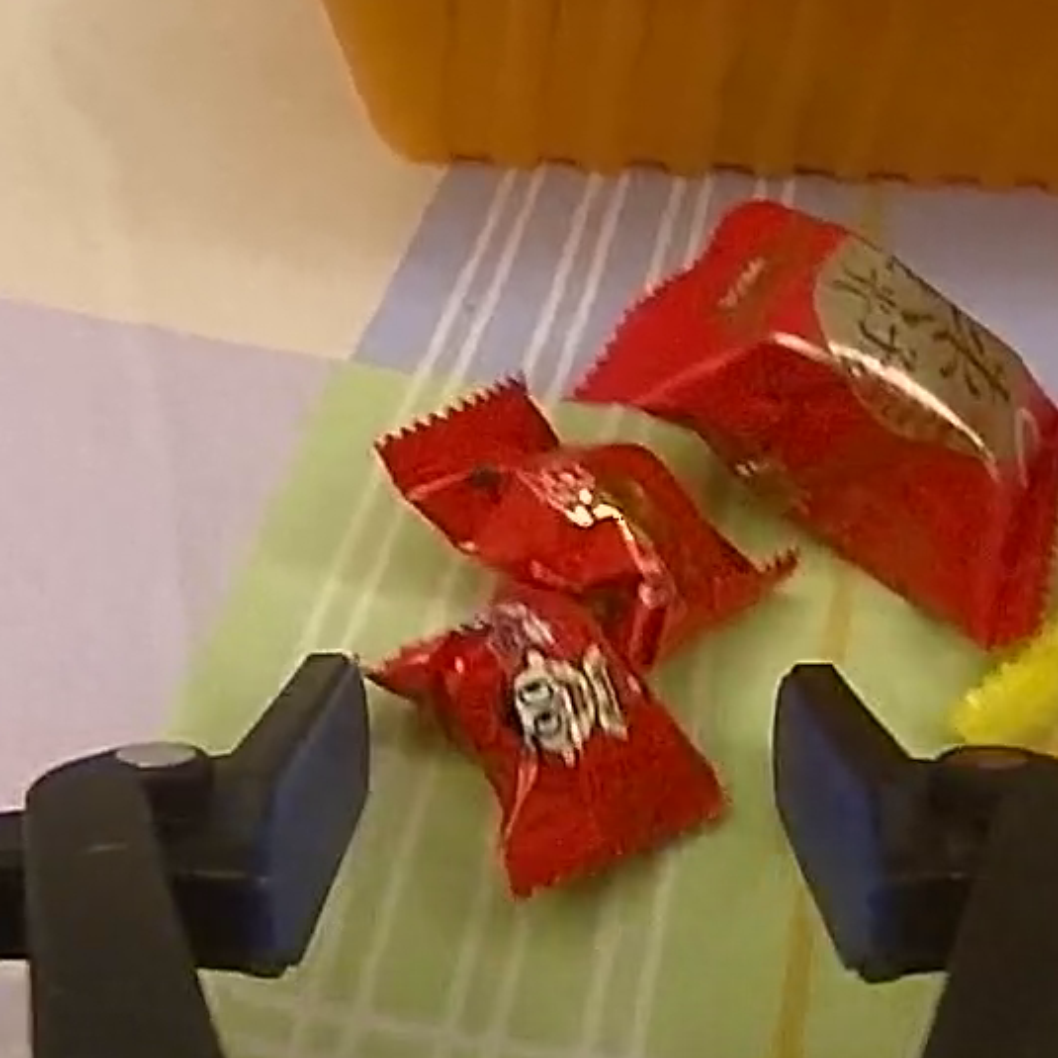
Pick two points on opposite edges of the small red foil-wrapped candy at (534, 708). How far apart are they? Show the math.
True span: about 3.2 cm
Opposite edges: (476, 618), (633, 861)
Span in pixels = sqrt((633 - 476)^2 + (861 - 618)^2) = 289 px
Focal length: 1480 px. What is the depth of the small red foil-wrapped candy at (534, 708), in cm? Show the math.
Depth = focal length * true span / span in pixels = 1480 * 3.2 / 289 = 16.4 cm
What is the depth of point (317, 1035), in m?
0.142
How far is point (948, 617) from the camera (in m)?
0.186
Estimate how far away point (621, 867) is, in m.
0.161
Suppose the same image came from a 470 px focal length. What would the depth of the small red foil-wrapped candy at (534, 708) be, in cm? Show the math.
Depth = focal length * true span / span in pixels = 470 * 3.2 / 289 = 5.2 cm
